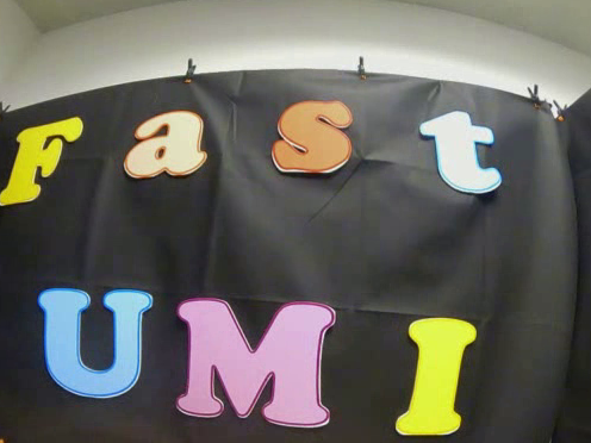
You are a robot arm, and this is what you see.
Can you estimate how far the spot at pixel (291, 434) is from the spot at pixel (316, 418) in cm?
Answer: Around 7.0 centimeters.
Find the distance between the spot at pixel (138, 345) and the camera. I need it in cm.
Answer: Around 76.2 centimeters.
Distance from camera to the spot at pixel (324, 142): does it exceed 170 centimeters?
Answer: No.
Which would the camera see as farther away: the spot at pixel (464, 137) or the spot at pixel (316, 418)?
Answer: The spot at pixel (464, 137).
What's the distance from my viewpoint to the spot at pixel (291, 434) in cm?
Answer: Around 69.5 centimeters.
closer one? the spot at pixel (196, 122) / the spot at pixel (557, 353)
Answer: The spot at pixel (557, 353).
